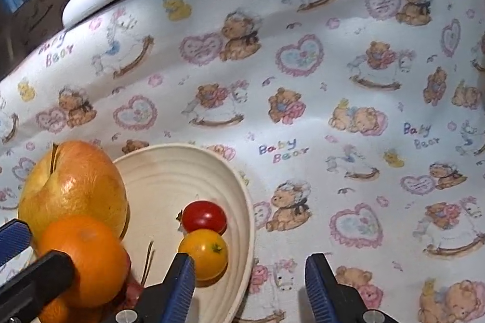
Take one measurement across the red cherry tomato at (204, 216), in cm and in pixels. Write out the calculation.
True size ≈ 3.0 cm
Endpoints: (178, 216), (226, 217)
Size in the image = sqrt((226 - 178)^2 + (217 - 216)^2) = 48 px
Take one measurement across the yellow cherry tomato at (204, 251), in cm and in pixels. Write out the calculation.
True size ≈ 2.8 cm
Endpoints: (192, 231), (220, 275)
Size in the image = sqrt((220 - 192)^2 + (275 - 231)^2) = 52 px
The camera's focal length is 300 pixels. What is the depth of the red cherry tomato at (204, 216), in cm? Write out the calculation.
Depth = focal length * true size / size in the image = 300 * 3.0 / 48 = 18.8 cm
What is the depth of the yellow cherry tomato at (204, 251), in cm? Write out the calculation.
Depth = focal length * true size / size in the image = 300 * 2.8 / 52 = 16.2 cm
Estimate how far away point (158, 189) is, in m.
0.223
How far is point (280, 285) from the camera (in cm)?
15.3
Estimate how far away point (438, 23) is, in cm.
16.5
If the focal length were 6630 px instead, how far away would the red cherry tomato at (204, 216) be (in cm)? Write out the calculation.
Depth = focal length * true size / size in the image = 6630 * 3.0 / 48 = 414.4 cm
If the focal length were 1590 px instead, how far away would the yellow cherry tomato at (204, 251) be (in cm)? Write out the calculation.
Depth = focal length * true size / size in the image = 1590 * 2.8 / 52 = 85.6 cm
